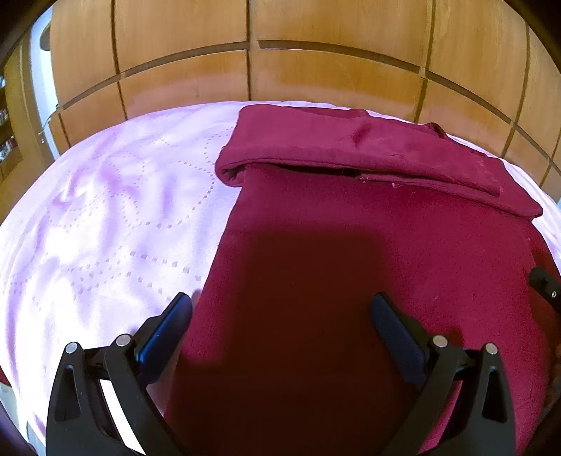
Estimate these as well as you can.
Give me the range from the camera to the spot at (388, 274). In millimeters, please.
119
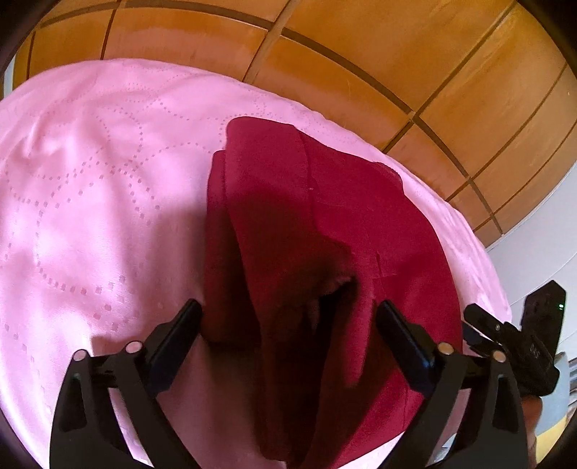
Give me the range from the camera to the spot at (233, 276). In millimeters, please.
112
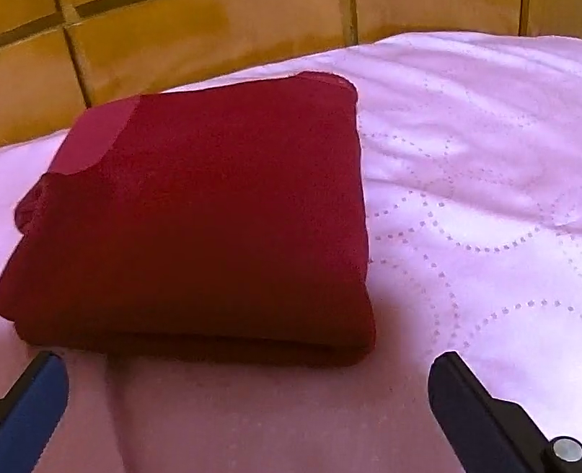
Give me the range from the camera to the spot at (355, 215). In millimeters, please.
246
